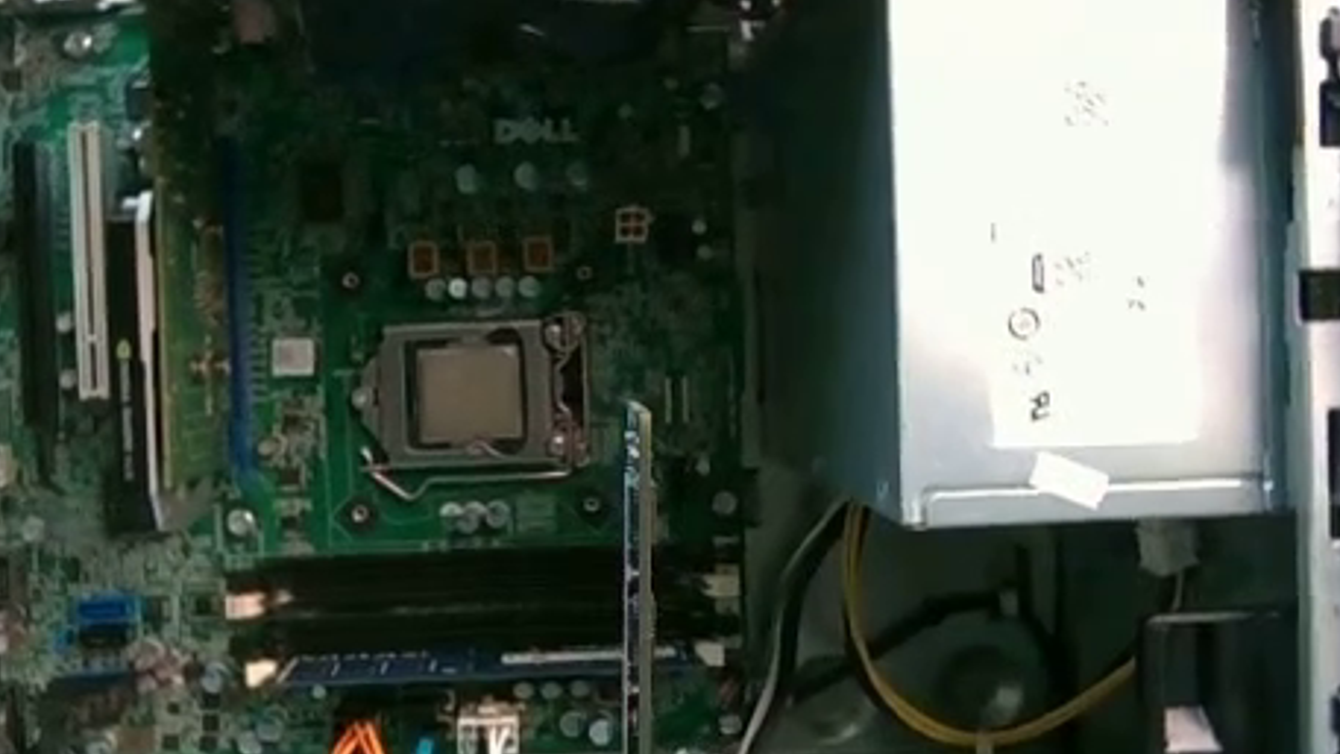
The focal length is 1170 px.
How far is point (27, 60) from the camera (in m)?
0.370
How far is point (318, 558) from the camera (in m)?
0.372
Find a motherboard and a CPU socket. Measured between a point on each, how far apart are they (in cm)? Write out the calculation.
Motherboard: pixel (324, 338), depth ≈ 37.5 cm
CPU socket: pixel (455, 391), depth ≈ 37.1 cm
Offset in the image plane ≈ 4.6 cm
Depth offset = 37.5 − 37.1 = 0.4 cm
Straight-line distance = √(offset in the image plane² + depth offset²) = √(4.6² + 0.4²) = 4.6 cm
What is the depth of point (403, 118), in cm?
37.4
